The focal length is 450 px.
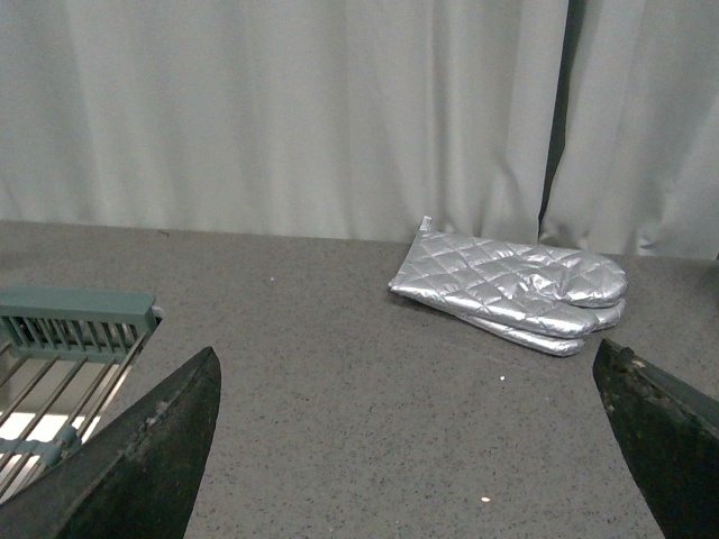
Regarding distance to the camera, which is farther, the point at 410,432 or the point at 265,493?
the point at 410,432

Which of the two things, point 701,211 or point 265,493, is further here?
point 701,211

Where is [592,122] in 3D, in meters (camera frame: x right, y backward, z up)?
(0.286, -0.546, 0.189)

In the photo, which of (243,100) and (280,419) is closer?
(280,419)

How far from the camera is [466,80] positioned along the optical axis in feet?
1.766

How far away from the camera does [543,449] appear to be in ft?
1.245

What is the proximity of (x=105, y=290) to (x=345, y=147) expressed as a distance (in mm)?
354

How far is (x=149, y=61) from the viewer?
0.554 metres

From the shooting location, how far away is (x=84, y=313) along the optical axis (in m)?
0.486

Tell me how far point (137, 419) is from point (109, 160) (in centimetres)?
67.0

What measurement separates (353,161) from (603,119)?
1.034 ft

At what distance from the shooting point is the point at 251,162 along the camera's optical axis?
0.617 m

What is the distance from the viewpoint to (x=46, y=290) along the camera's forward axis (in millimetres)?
512

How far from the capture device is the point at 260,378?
43.5 cm

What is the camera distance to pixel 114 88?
0.575 m

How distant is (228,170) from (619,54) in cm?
50.5

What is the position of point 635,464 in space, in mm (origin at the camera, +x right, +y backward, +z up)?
(53, -86, -36)
